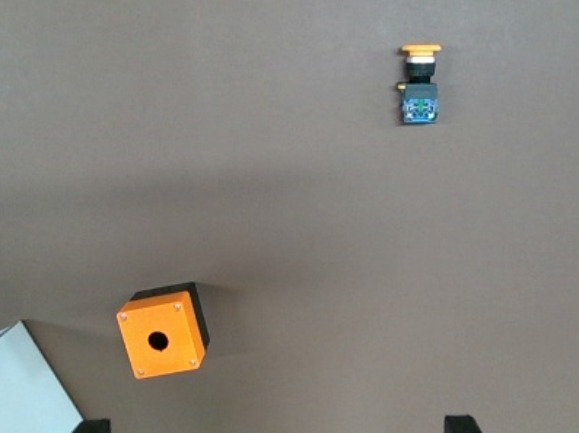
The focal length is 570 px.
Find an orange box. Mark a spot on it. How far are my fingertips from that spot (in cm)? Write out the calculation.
Where the fingertips would meet: at (278, 427), depth ≈ 16.4 cm
Orange box: at (161, 321), depth ≈ 58.8 cm
Ahead = object depth − fingertip depth = 58.8 − 16.4 = 42.4 cm
Right of the fingertips ≈ -15.0 cm
Down from the fingertips ≈ 4.4 cm
Distance = √(ahead² + right² + down²) = √(42.4² + (-15.0)² + 4.4²) = 45.2 cm
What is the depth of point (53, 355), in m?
0.667
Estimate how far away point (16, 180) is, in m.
0.619
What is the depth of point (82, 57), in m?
0.587
